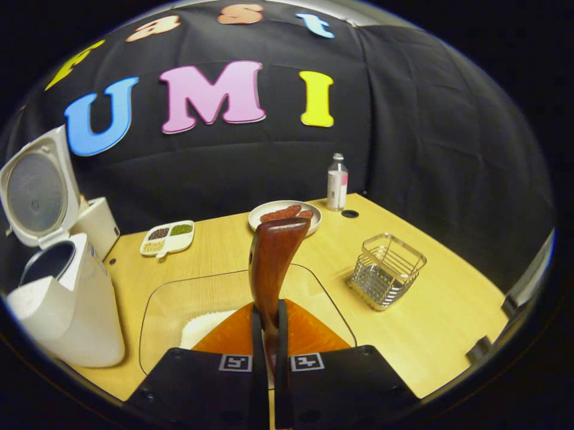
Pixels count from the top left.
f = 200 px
Prompt: Work out whether the surface at (113, 285) or the surface at (269, 295) is the more distant one.
Response: The surface at (113, 285).

Prompt: Give an estimate of the distance between the surface at (216, 219) and the surface at (269, 295). [metres]
Response: They're about 0.505 metres apart.

Prompt: How much further from the lens than the surface at (342, 290) is the surface at (216, 219), in metres?
Response: 0.269 metres, approximately.

Prompt: the camera and the surface at (324, 260) more than 0.6 metres apart? (yes/no)
Response: no

Prompt: How far away does the surface at (234, 177) sit from the point where this was shot, in metres?
Response: 0.636 metres.

Prompt: Tell me how far into the scene the surface at (159, 310) sits, measured from the camera. [metres]
Response: 0.238 metres, roughly.

Prompt: Between the surface at (159, 310) and the surface at (113, 285), how far is it, in metres?
Response: Around 0.177 metres, point to point.

